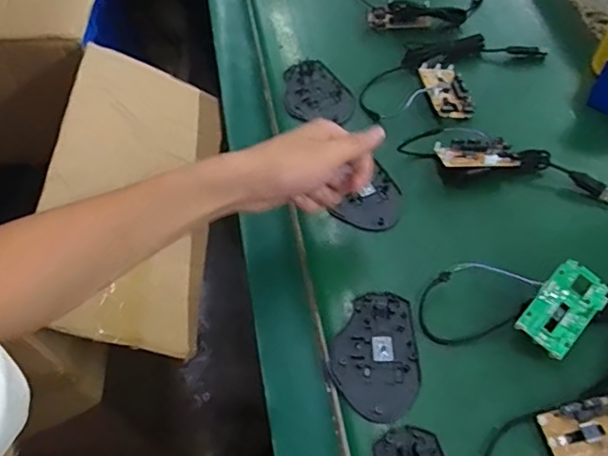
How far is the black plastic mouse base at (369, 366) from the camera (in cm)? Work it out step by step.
Opposite edges: (375, 292), (375, 423)
Physical size ≈ 11.1 cm
Apparent size = 423 - 292 = 131 px
Focal length ≈ 550 px
Depth = focal length * physical size / apparent size = 550 * 11.1 / 131 = 46.6 cm
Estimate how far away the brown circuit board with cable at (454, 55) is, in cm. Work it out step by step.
Opposite edges: (365, 113), (538, 48)
Physical size ≈ 22.2 cm
Apparent size = sqrt((538 - 365)^2 + (113 - 48)^2) = 185 px
Depth = focal length * physical size / apparent size = 550 * 22.2 / 185 = 66.0 cm
